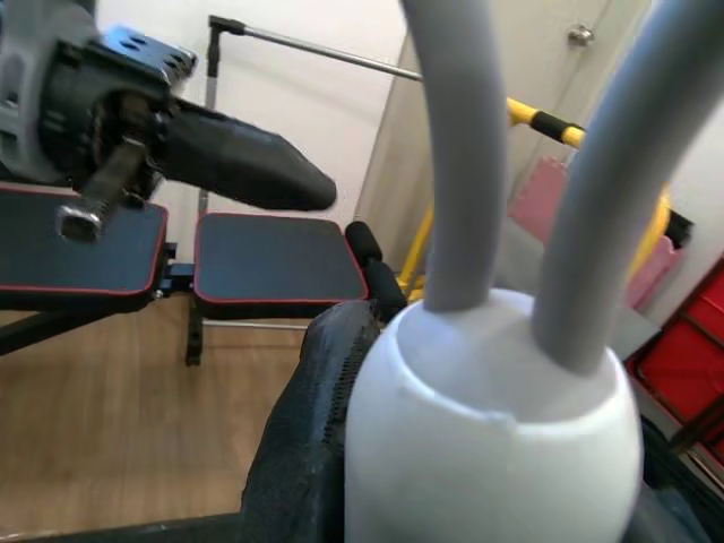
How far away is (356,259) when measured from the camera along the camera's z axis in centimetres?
93.9

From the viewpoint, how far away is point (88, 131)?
0.545 feet

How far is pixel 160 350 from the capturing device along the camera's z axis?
45.37 inches

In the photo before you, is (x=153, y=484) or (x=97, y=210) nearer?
(x=97, y=210)

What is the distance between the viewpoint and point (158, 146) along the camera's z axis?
6.89 inches

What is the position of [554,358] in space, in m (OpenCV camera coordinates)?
(0.025, 0.012, 0.060)

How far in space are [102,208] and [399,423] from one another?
5.05 inches

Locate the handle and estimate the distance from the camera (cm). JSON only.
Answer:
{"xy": [462, 170], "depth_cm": 5.8}

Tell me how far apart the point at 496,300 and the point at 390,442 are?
2.4 centimetres

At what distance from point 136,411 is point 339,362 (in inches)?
43.30

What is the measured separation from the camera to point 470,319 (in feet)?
0.208

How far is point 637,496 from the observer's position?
0.221ft

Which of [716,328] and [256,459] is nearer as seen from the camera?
[256,459]

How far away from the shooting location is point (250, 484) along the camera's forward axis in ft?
0.239

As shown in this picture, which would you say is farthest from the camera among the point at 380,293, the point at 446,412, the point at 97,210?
the point at 380,293

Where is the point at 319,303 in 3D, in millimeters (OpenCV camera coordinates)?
(-74, 67, 809)

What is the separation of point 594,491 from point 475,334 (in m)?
0.025

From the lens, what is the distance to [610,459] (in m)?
0.059
